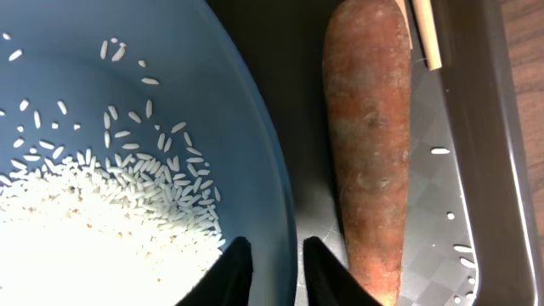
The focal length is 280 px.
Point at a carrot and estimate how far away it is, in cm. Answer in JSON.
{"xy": [367, 43], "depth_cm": 7.7}
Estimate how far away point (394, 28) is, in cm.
7.7
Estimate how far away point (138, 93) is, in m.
0.108
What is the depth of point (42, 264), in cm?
12.1
